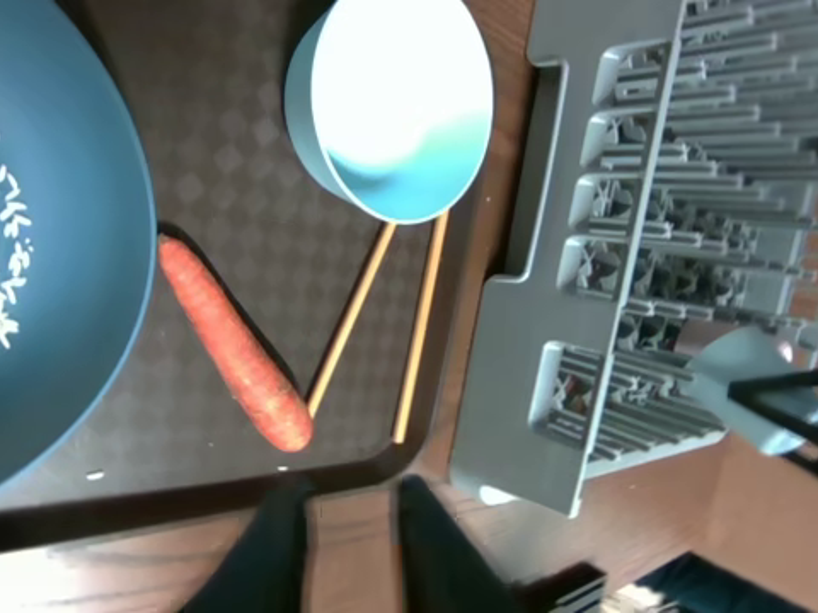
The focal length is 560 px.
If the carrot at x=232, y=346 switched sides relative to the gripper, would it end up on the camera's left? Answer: no
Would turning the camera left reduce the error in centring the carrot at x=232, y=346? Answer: yes
